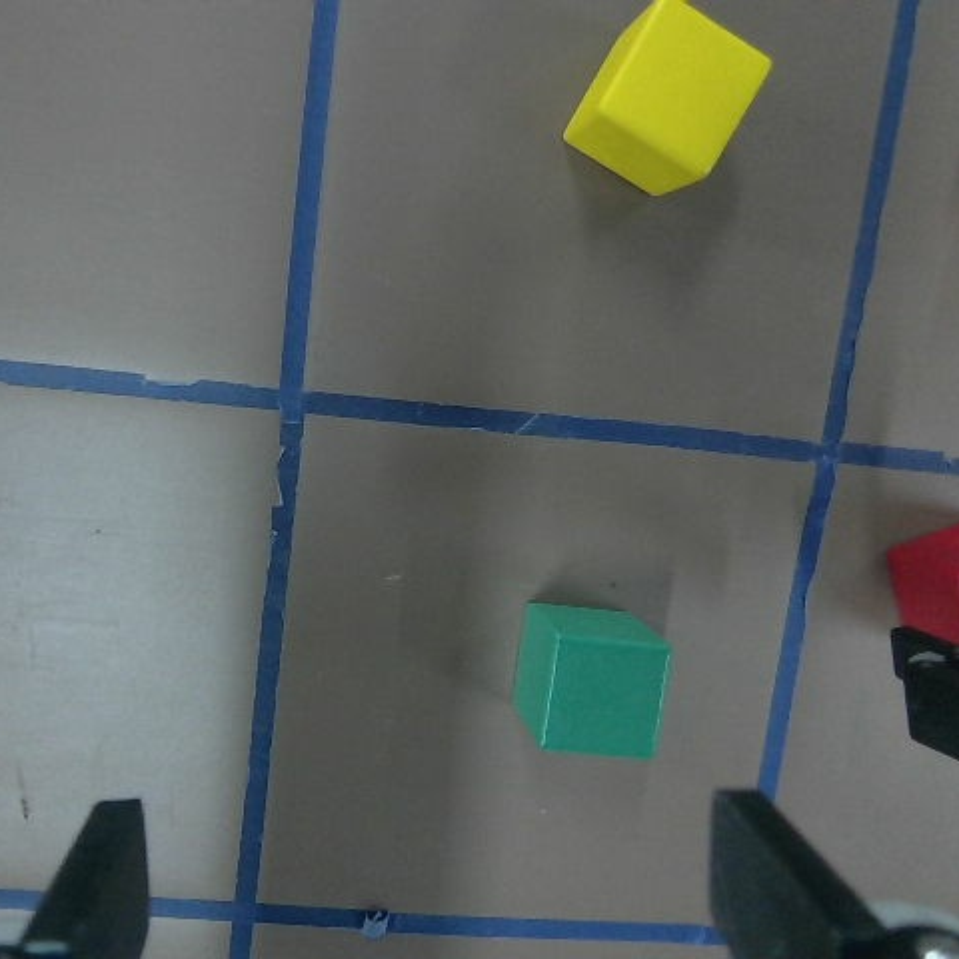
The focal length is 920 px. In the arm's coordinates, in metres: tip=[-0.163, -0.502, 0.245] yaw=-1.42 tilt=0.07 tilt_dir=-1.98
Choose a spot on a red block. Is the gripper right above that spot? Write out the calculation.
Red block: at (936, 570)
Where the gripper would land: (343, 533)
Gap right in the image ≈ 0.252 m
Gap up in the image ≈ -0.017 m
Image right, in the arm's axes = (cos(yaw), sin(yaw)) = (cos(-1.42), sin(-1.42)) = (0.150, -0.989)
Image up, in the arm's axes = (-sin(yaw), cos(yaw)) = (0.989, 0.150)
Move = gap right * image right + gap up * image up = 0.252 * (0.150, -0.989) + (-0.017) * (0.989, 0.150) = (0.021, -0.252) m
New position = tip + move = (-0.163, -0.502) + (0.021, -0.252) = (-0.142, -0.754) m
Length of the move = sqrt(0.021^2 + (-0.252)^2) = 0.253 m
Lined up (within 0.02 m)? 0.253 >= 0.02, so no
